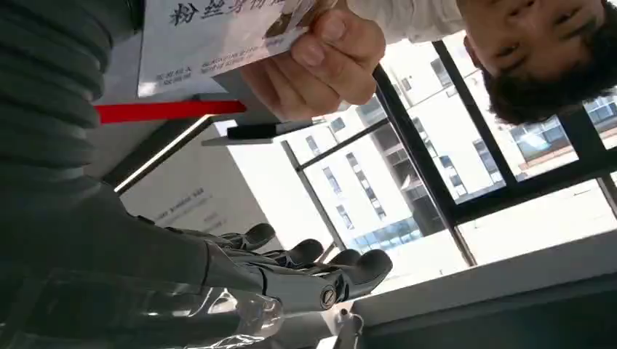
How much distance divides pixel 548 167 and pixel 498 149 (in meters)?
0.396

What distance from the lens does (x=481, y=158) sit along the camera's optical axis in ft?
9.233

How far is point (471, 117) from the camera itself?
2.755 metres

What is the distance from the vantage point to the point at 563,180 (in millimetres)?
2513

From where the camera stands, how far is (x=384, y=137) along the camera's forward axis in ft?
10.349

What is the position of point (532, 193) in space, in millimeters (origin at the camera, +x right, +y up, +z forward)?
(1881, -143, 2620)

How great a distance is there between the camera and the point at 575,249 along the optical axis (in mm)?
2142

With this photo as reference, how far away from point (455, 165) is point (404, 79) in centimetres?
92.6

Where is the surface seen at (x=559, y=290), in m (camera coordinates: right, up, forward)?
(1.753, -0.796, 2.177)

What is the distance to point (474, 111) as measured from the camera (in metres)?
2.732

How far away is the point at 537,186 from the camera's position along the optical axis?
261.5 cm

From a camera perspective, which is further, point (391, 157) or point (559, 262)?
point (391, 157)

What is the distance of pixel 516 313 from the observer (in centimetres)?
230.5

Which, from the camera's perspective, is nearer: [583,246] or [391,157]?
[583,246]

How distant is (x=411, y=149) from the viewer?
2986 millimetres

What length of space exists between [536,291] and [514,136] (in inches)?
49.09

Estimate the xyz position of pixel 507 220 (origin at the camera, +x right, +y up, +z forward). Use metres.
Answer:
(1.809, -0.401, 2.849)

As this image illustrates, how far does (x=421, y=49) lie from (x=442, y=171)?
1.139 m

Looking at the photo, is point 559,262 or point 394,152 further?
point 394,152

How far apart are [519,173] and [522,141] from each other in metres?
0.275

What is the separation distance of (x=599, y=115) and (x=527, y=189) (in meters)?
0.727
